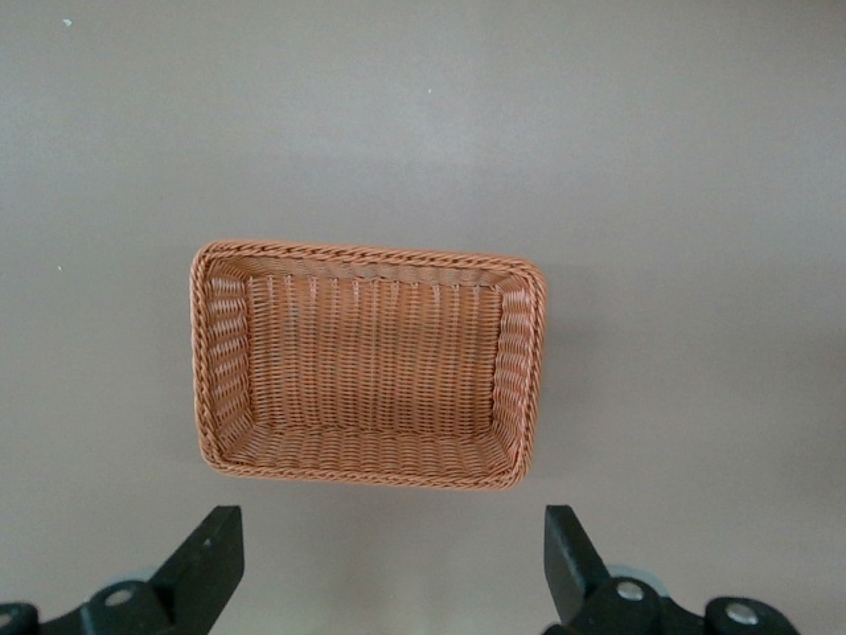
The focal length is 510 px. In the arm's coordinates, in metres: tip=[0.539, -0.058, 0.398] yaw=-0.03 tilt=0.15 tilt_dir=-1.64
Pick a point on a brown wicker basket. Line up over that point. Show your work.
Brown wicker basket: at (357, 364)
Going straight down, the gripper lands at: (419, 295)
Gap right in the image ~ -0.071 m
Gap up in the image ~ -0.076 m
Image right, in the arm's axes = (cos(yaw), sin(yaw)) = (cos(-0.03), sin(-0.03)) = (1.000, -0.030)
Image up, in the arm's axes = (-sin(yaw), cos(yaw)) = (0.030, 1.000)
Move = gap right * image right + gap up * image up = -0.071 * (1.000, -0.030) + (-0.076) * (0.030, 1.000) = (-0.073, -0.074) m
Target = tip + move = (0.539, -0.058) + (-0.073, -0.074) = (0.466, -0.132) m
Length of the move = sqrt((-0.073)**2 + (-0.074)**2) = 0.104 m
Lined up to begin with (within 0.02 m)? 0.104 >= 0.02, so no
